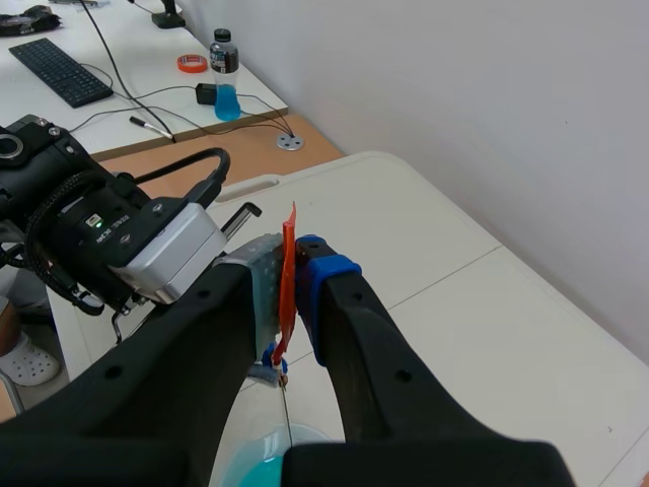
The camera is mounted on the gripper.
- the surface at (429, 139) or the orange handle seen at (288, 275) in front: the orange handle seen at (288, 275)
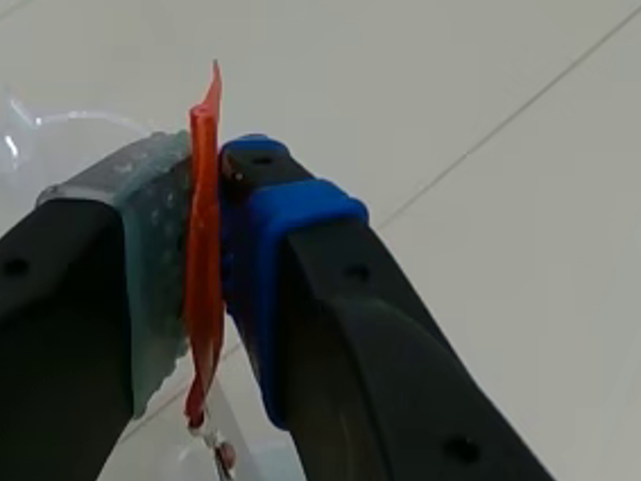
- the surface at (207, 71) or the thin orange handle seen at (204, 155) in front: the thin orange handle seen at (204, 155)
